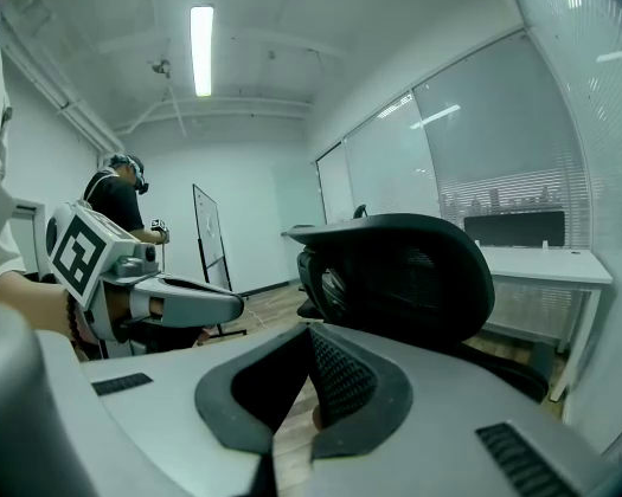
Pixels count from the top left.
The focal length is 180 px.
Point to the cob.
Cob not found.
Guess how far pixel column 185, row 258 is from the lens. In feet, please. Just the number.
8.7
Could you estimate how far pixel column 325, row 90 is from the camera (feet)? Just the number.
8.0
